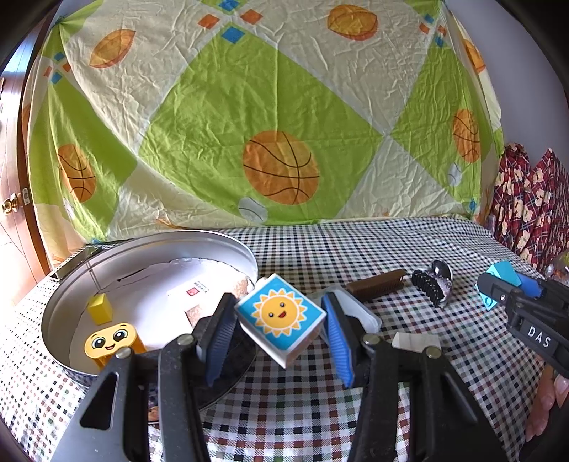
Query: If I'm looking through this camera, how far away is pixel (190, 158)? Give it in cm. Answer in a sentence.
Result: The depth of pixel (190, 158) is 39cm.
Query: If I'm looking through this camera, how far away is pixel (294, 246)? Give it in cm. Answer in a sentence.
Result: The depth of pixel (294, 246) is 40cm.
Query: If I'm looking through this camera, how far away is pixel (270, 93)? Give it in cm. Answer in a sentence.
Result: The depth of pixel (270, 93) is 35cm.
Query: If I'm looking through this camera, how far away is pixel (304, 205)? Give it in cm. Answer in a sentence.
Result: The depth of pixel (304, 205) is 47cm.
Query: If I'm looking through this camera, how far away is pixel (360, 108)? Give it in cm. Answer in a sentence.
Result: The depth of pixel (360, 108) is 37cm.
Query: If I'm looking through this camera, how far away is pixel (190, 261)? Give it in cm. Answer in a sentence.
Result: The depth of pixel (190, 261) is 33cm.
